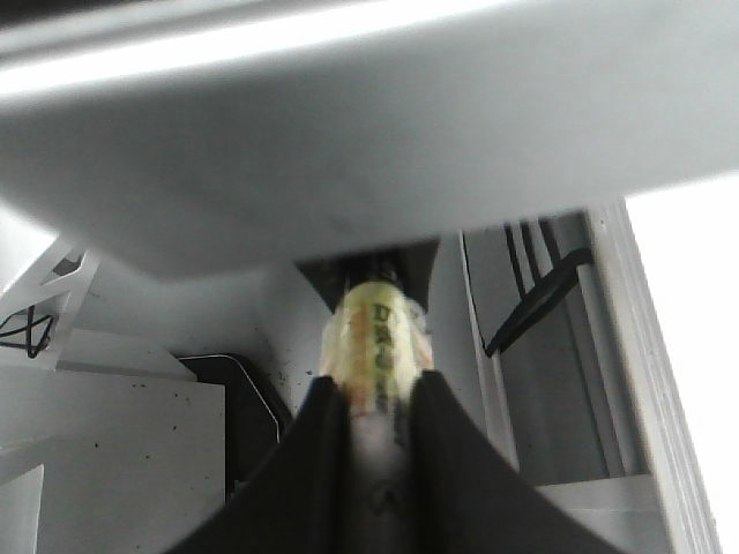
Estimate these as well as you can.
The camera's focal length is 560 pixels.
1. How much further from the lens than pixel (355, 371) is pixel (20, 365)? Tell me briefly.
About 0.365 metres.
2. Hey, which is nearer the camera, pixel (356, 178) or pixel (351, 513)? Tell me briefly.
Closer: pixel (356, 178)
3. Give me the direct distance from pixel (236, 216) to pixel (20, 365). Tell me briefly.
roughly 0.517 metres
